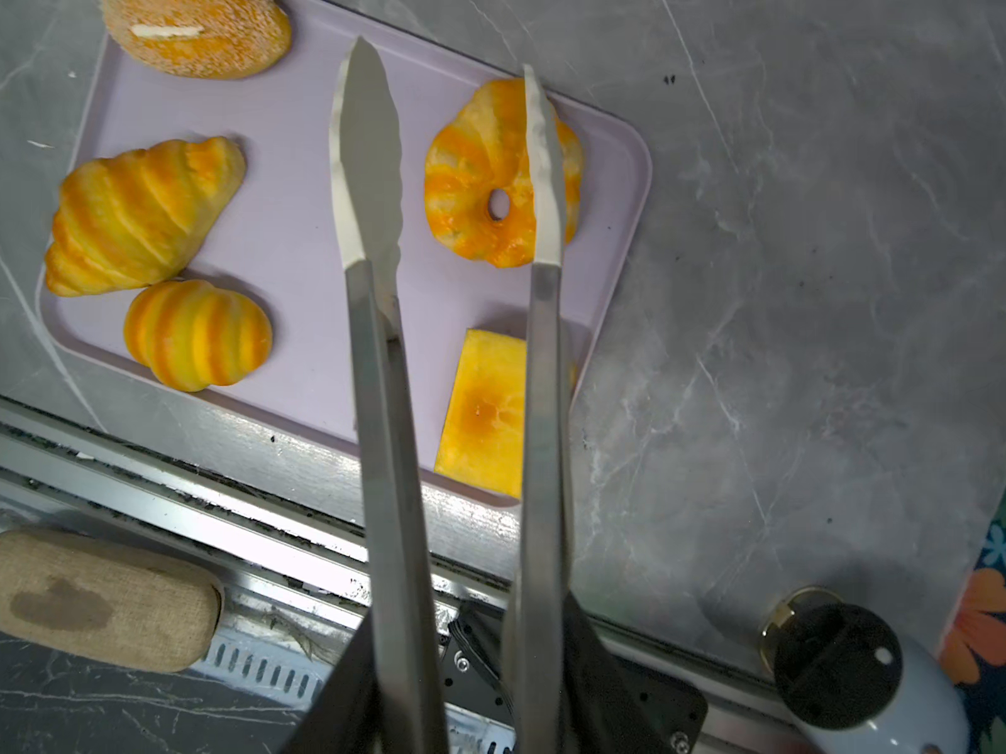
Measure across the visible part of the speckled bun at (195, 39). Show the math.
Physical size ≈ 10.6 cm
Opposite edges: (114, 39), (290, 39)
Size in pixels = 290 - 114 = 176 px
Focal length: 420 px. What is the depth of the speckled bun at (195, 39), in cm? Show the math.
Depth = focal length × physical size / size in pixels = 420 × 10.6 / 176 = 25.3 cm
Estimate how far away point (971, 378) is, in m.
0.31
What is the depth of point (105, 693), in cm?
31.8
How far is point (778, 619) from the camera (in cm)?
31.8
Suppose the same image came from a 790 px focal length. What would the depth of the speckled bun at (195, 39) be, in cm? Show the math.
Depth = focal length × physical size / size in pixels = 790 × 10.6 / 176 = 47.6 cm
